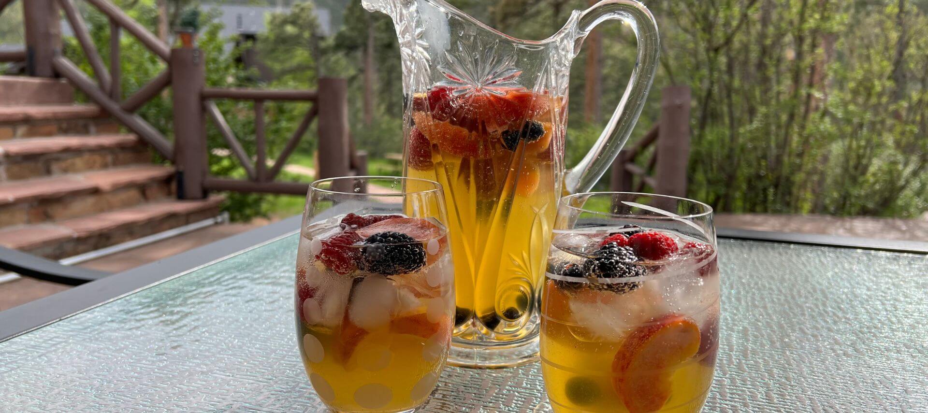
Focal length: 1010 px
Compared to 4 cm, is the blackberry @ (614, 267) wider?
No

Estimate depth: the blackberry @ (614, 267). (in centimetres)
46.4 cm

